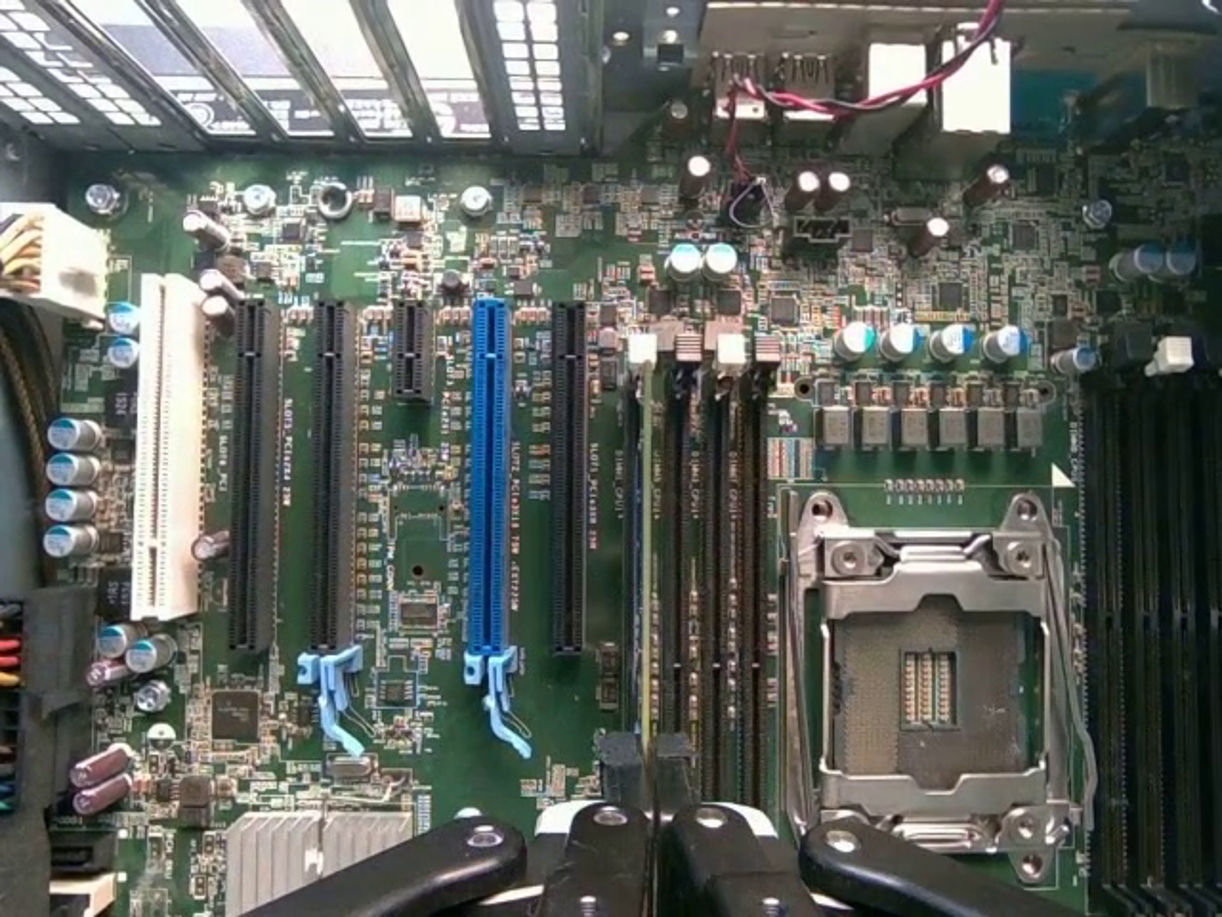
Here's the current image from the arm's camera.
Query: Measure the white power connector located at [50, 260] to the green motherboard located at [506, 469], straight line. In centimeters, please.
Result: They're about 12.2 cm apart.
